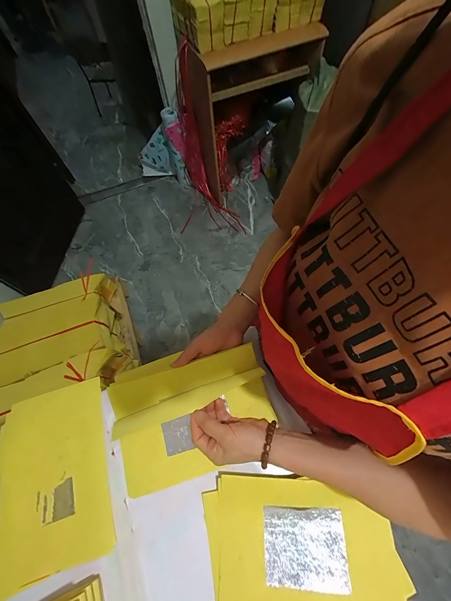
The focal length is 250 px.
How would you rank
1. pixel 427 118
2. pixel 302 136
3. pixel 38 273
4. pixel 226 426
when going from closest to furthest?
1. pixel 427 118
2. pixel 226 426
3. pixel 302 136
4. pixel 38 273

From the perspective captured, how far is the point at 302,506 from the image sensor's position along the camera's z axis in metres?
0.354

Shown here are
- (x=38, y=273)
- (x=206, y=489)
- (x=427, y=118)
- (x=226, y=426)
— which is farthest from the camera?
(x=38, y=273)

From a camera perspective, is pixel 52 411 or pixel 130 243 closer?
pixel 52 411

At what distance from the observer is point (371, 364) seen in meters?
0.186

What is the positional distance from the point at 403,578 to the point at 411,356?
37.3cm

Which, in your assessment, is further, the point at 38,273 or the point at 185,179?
the point at 185,179

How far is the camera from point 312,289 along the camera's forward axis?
8.60 inches

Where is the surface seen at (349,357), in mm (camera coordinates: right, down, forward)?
(97, 45, 198)

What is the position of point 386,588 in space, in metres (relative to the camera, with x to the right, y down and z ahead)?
(0.206, 0.369, 0.322)

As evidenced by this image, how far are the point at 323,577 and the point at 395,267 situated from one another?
412 millimetres

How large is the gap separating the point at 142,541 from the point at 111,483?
90 mm

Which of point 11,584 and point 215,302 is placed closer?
point 11,584

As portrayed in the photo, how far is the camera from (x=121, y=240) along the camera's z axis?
1.761 m

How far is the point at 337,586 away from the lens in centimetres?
32.1

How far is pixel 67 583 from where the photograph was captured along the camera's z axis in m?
0.340

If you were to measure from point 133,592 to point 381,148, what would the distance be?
577 millimetres

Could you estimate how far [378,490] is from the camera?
26.4 centimetres

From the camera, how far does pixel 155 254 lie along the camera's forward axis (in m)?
1.722

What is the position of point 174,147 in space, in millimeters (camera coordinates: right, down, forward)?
(-358, -1069, 1760)

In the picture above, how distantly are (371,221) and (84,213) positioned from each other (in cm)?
214.4

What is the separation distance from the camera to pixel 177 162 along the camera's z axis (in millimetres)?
1926

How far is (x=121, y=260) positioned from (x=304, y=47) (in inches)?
61.00
